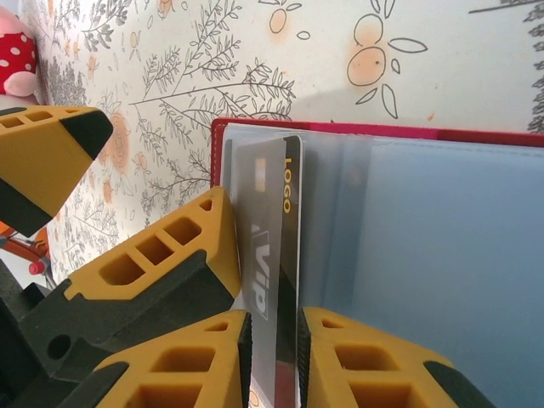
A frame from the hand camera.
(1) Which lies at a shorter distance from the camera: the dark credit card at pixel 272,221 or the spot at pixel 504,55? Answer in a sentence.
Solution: Between the dark credit card at pixel 272,221 and the spot at pixel 504,55, the one closer to the camera is the spot at pixel 504,55.
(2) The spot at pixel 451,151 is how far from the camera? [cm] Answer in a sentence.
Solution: The spot at pixel 451,151 lies at roughly 8.4cm from the camera.
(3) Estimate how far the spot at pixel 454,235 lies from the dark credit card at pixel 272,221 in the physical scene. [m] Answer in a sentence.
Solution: The spot at pixel 454,235 lies at a distance from the dark credit card at pixel 272,221 of about 0.053m.
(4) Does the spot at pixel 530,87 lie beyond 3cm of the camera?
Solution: yep
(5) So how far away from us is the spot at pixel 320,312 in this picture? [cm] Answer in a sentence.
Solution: Looking through the camera, the spot at pixel 320,312 is about 8.6cm away.
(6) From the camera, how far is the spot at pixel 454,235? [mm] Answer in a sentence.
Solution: The spot at pixel 454,235 sits 84mm from the camera.
